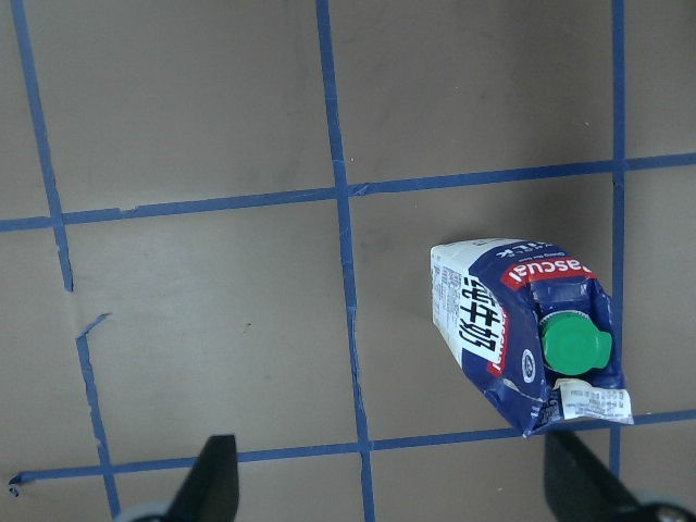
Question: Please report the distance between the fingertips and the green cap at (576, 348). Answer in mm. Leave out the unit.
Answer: 144

